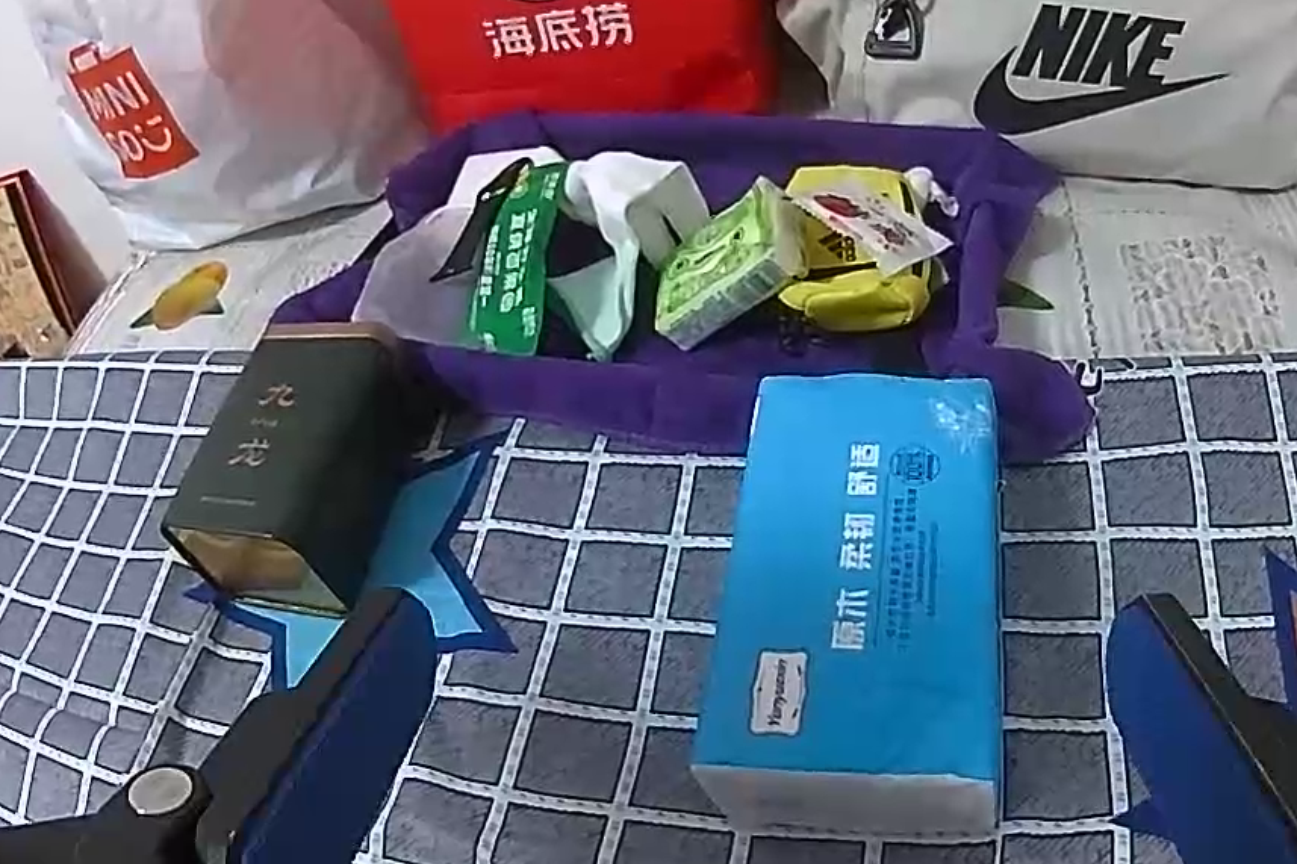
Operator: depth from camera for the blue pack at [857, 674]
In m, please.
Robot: approx. 0.258 m
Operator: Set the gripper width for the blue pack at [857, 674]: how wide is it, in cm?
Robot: approx. 8.6 cm
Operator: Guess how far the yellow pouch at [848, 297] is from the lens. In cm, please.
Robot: approx. 40.4 cm
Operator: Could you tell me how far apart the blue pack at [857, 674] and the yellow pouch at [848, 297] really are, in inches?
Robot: approx. 7.3 in
